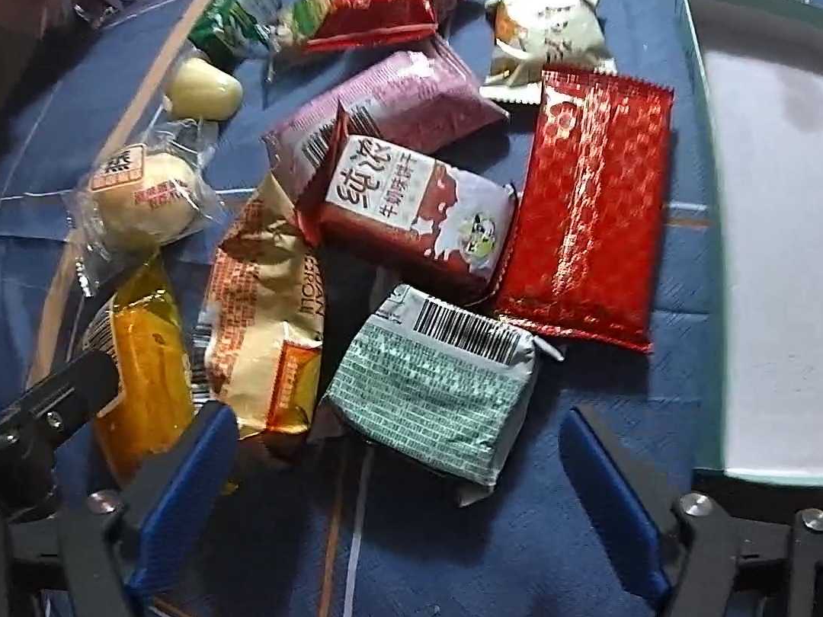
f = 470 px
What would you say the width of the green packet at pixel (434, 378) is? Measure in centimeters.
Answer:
~6.2 cm
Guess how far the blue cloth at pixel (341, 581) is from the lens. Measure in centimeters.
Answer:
~14.7 cm
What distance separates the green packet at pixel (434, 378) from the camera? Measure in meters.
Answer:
~0.143 m
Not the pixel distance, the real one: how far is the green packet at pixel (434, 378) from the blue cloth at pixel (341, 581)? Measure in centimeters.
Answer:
~8.8 cm
